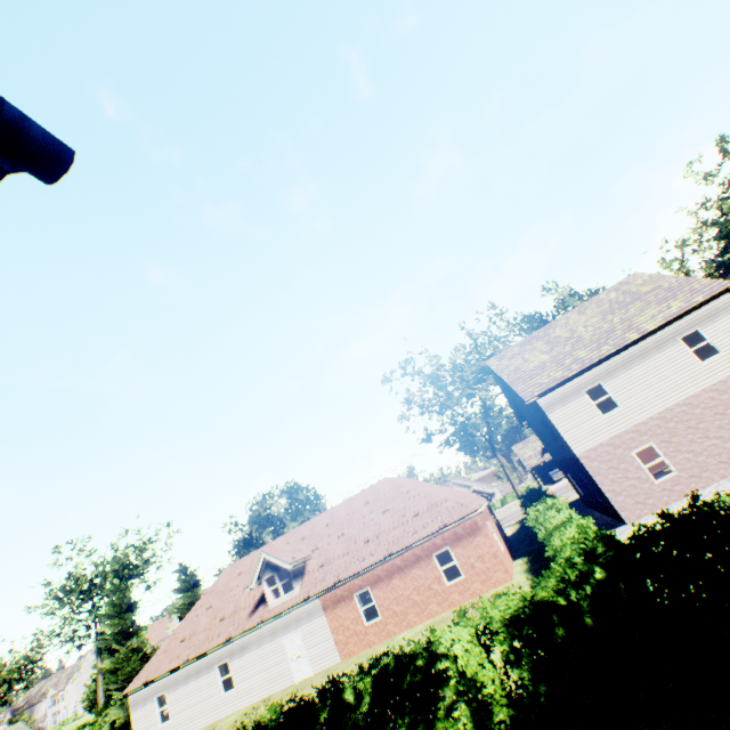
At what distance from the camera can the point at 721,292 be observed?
17.5 meters

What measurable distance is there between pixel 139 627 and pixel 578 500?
35473 millimetres

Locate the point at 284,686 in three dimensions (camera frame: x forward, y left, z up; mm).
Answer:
(20156, 4441, -17731)

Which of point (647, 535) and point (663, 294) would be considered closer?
point (647, 535)

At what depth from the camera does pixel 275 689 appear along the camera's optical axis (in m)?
20.3

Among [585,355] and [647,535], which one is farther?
[585,355]

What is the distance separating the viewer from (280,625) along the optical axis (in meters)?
21.1

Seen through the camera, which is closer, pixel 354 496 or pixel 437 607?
pixel 437 607

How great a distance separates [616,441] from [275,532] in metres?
31.3

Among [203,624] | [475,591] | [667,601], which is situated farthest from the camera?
[203,624]

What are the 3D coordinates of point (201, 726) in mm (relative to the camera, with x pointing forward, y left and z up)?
(21203, 9508, -20971)

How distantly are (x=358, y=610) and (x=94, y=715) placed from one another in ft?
69.2

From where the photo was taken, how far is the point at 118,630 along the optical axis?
2694 cm

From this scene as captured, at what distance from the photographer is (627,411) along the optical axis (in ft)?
58.7

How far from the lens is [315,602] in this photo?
2077cm

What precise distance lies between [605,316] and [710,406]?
7.07 meters

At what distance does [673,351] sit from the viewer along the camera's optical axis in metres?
17.9

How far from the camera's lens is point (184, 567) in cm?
3388

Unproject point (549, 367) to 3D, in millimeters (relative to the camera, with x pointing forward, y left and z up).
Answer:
(20719, -10456, -162)

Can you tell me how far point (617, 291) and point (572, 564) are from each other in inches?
847

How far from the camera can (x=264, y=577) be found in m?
22.5

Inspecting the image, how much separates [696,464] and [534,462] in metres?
46.4

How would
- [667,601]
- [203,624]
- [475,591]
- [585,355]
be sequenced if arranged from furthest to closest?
[203,624] → [585,355] → [475,591] → [667,601]
